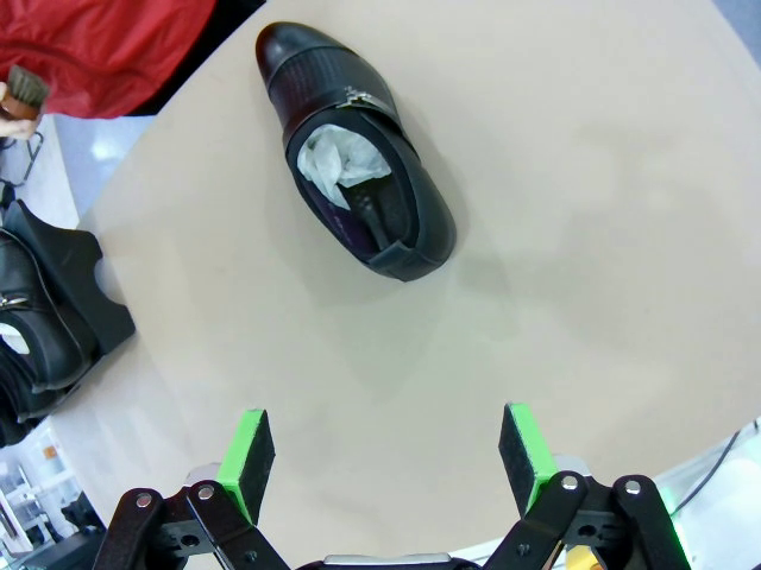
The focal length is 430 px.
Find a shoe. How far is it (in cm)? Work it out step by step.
Pixel: (302, 80)
Edge pixels: (294, 176), (401, 123)
Apparent size = √((401 - 294)² + (176 - 123)²) = 119 px
Real size ≈ 8.6 cm
Depth = focal length · real size / apparent size = 430 · 8.6 / 119 = 31.1 cm
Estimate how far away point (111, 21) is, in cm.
42.5
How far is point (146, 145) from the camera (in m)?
0.455
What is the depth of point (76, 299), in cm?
44.1
